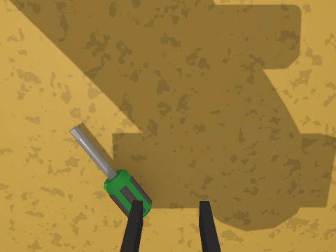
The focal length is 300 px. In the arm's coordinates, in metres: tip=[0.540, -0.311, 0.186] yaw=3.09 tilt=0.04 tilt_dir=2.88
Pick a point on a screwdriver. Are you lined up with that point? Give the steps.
Screwdriver: pixel (116, 180)
Going straight down, the gripper lands at: (167, 143)
Gap right in the image: about -0.044 m
Gap up in the image: about -0.025 m
Image right, in the arm's axes = (cos(yaw), sin(yaw)) = (cos(3.09), sin(3.09)) = (-0.999, 0.052)
Image up, in the arm's axes = (-sin(yaw), cos(yaw)) = (-0.052, -0.999)
Move = gap right * image right + gap up * image up = -0.044 * (-0.999, 0.052) + (-0.025) * (-0.052, -0.999) = (0.045, 0.023) m
Target = tip + move = (0.540, -0.311) + (0.045, 0.023) = (0.585, -0.288) m
Length of the move = sqrt(0.045^2 + 0.023^2) = 0.051 m
Lined up (within 0.02 m)? 0.051 >= 0.02, so no
